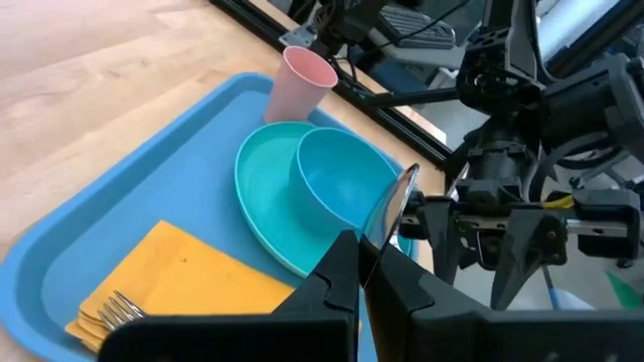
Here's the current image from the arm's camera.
Please identify which of the spot at pixel 452,152 and the spot at pixel 595,42 is nearest the camera.
the spot at pixel 595,42

The spot at pixel 613,244 and the spot at pixel 582,78: which one is nearer to the camera?
the spot at pixel 613,244

From the camera, how far is the spot at pixel 609,99 (cm)?
24.3 cm

From the camera's point of view, how much farther is the spot at pixel 194,147 than the spot at pixel 202,244 (cm)?
7.6 cm

how far apart the spot at pixel 582,78 and the spot at pixel 595,42
[cm]
35.1 cm

How far apart are the spot at pixel 194,147 and the spot at pixel 202,244 in real space, point to point (cm)?
13.4 cm

